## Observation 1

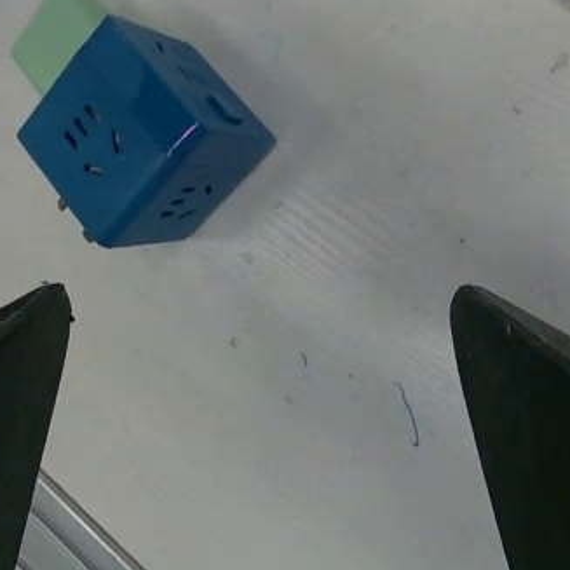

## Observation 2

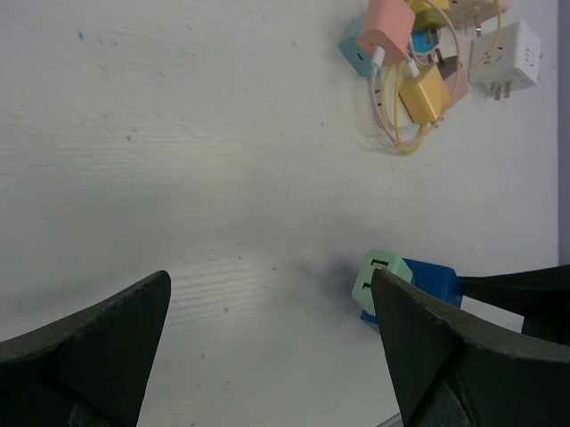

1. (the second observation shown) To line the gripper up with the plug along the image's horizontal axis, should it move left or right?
Right.
